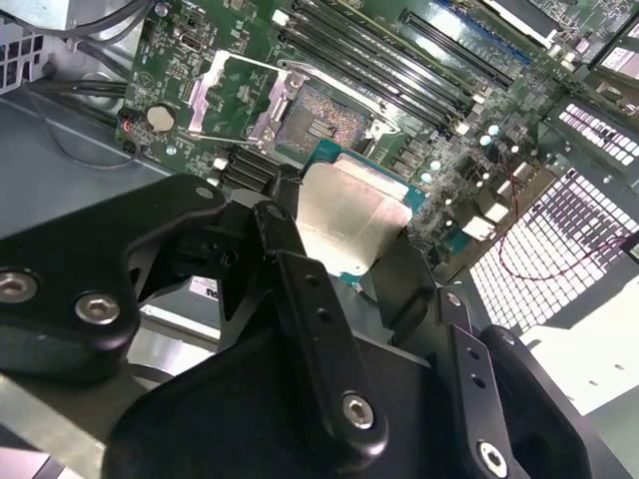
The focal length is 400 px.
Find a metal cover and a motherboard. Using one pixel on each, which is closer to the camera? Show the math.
Metal cover: at (349, 220), depth ≈ 14.7 cm
Motherboard: at (437, 90), depth ≈ 28.7 cm
Comparison: 14.7 < 28.7
Closer to the camera: metal cover
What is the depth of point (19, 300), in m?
0.054
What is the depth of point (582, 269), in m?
0.240
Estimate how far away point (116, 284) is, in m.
0.065
